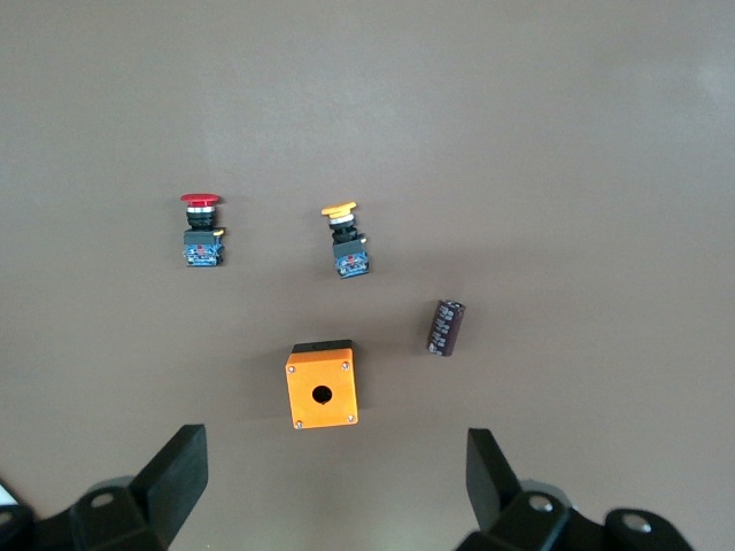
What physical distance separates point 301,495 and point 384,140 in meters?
0.460

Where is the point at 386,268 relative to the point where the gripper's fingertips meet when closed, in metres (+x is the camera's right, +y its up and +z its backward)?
(0.029, 0.071, -0.356)

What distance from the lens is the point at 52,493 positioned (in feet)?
1.873

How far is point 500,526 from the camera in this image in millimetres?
98

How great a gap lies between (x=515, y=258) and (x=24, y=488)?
68.3 centimetres

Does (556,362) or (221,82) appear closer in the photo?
(221,82)

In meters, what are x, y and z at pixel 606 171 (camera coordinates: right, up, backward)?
(0.269, 0.120, -0.502)

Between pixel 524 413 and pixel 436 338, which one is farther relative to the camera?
pixel 524 413

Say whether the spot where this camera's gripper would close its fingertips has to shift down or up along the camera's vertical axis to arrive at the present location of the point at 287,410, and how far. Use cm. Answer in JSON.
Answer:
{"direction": "down", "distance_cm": 10.7}

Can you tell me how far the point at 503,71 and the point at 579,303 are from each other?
0.927 ft

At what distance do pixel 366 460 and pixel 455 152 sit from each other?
15.69 inches

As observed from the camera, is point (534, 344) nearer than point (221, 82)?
No

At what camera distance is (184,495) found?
13.3 centimetres

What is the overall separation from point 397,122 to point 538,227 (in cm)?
20.1

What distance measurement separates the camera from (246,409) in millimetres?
554

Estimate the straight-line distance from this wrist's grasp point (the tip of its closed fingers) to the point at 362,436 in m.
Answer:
0.427

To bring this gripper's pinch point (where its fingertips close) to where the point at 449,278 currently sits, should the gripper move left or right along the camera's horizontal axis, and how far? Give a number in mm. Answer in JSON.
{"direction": "right", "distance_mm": 104}

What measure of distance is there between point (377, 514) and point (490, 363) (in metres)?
0.258

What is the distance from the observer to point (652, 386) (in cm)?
56.2

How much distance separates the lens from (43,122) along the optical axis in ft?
1.557

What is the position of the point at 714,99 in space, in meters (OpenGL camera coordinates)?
(0.382, 0.198, -0.488)

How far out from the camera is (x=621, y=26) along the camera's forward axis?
47.0 centimetres

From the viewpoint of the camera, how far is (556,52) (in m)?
0.473

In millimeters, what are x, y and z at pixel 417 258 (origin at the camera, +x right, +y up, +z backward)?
(55, 21, -518)

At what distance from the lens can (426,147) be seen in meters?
0.491
